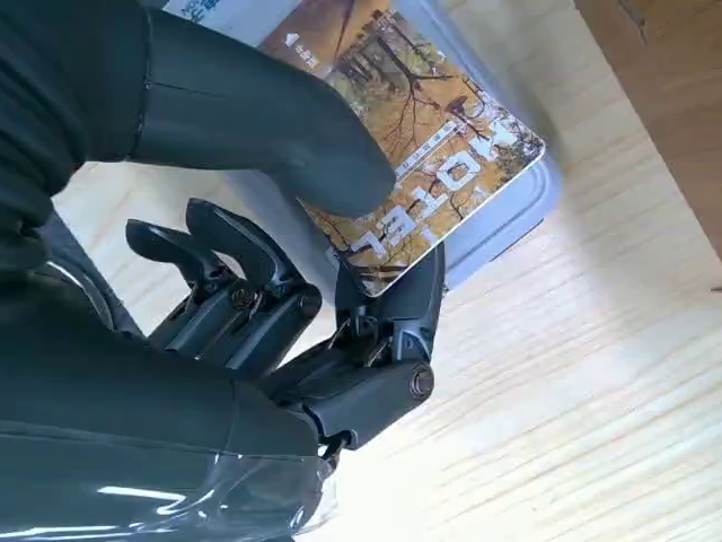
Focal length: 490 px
**Camera-to-spot at pixel <157, 311> range? (Unit: cm) Just the number.**
21.0

**How far is the spot at pixel <681, 340> away from the spot at pixel <583, 66>? (Unit: cm) Just the number.**
11.5

**Tell me if the spot at pixel <496, 496> is nearer to the camera than 8.6 centimetres.**
No

**Distance of the spot at pixel <706, 409> from camera < 8.9 centimetres?**
No

**Estimate the camera's range to the spot at pixel <565, 339>. (Unit: cm) Just the number.**
19.4

**The spot at pixel <565, 339> and the spot at pixel <157, 311>: distance? (Unit: cm) Just the number.**
17.0

**Is the separation between the spot at pixel <582, 73> and the camera under 40 centimetres?**
Yes

